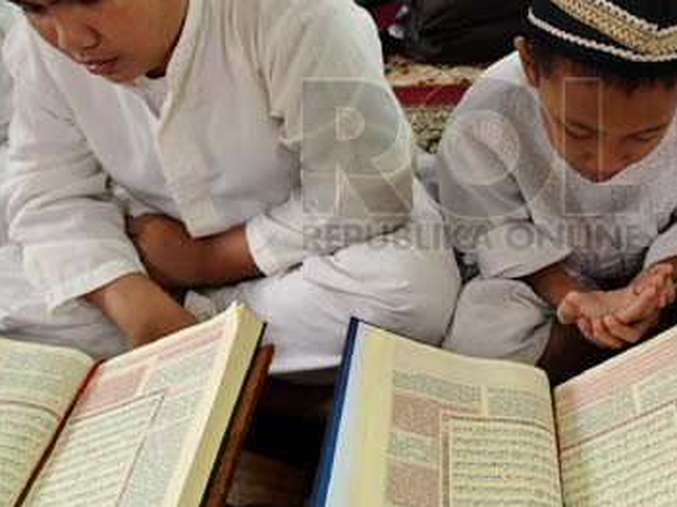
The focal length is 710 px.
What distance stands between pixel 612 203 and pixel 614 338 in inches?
11.9

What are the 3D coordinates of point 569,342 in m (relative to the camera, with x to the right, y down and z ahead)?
(0.41, 0.15, 1.23)

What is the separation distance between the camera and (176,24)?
3.77 feet

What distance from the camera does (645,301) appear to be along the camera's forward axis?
0.98 m

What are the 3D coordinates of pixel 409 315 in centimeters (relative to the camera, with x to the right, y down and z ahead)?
(13, 10, 125)

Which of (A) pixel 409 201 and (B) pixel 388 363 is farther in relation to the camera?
(A) pixel 409 201

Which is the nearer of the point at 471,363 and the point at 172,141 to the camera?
the point at 471,363

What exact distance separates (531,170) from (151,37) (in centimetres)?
65

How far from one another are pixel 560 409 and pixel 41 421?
68cm

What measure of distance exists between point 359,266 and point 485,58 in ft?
4.85

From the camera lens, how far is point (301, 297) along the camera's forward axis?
129 cm

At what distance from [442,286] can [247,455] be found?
1.45 feet

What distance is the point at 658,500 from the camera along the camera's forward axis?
77 centimetres

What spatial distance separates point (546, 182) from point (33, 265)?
91 cm

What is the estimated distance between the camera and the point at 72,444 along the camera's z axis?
1.02m

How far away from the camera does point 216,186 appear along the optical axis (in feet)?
4.50

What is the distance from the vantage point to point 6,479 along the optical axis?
99 cm

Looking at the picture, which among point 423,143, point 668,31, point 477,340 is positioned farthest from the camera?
point 423,143

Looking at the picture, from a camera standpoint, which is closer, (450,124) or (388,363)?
(388,363)

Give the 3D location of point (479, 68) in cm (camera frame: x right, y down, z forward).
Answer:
(51, -67, 245)

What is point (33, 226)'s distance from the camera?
141cm

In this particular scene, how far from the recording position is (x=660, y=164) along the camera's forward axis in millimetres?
1145

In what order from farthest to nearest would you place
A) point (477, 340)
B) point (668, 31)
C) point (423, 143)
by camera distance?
point (423, 143) → point (477, 340) → point (668, 31)
